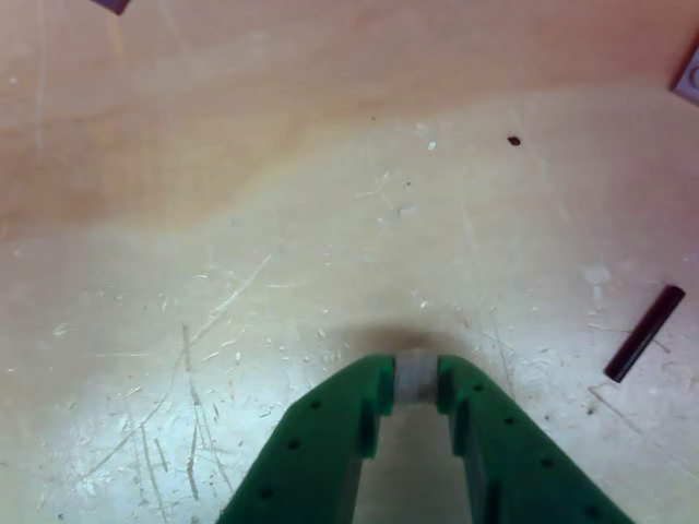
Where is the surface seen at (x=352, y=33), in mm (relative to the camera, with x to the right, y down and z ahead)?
(2, -89, 144)

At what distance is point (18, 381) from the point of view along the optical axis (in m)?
0.15

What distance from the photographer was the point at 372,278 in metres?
0.14

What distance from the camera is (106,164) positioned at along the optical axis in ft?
0.51

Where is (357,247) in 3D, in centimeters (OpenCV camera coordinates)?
(0.4, -0.7, 14.0)

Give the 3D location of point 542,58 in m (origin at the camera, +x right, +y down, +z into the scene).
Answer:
(0.070, -0.075, 0.136)

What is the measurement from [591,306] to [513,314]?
0.084 ft

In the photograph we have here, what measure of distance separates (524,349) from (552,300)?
0.02 m

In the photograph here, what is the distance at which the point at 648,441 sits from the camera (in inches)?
4.92

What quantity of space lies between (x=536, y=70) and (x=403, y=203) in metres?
0.07

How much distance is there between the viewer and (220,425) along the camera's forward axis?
14.2 centimetres

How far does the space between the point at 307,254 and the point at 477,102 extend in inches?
3.28

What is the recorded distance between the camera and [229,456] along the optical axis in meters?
0.14

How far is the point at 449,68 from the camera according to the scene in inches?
5.49

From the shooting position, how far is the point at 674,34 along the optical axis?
13.1cm

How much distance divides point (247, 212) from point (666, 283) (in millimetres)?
150

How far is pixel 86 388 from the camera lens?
0.15m

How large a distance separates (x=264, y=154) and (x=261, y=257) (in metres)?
0.04
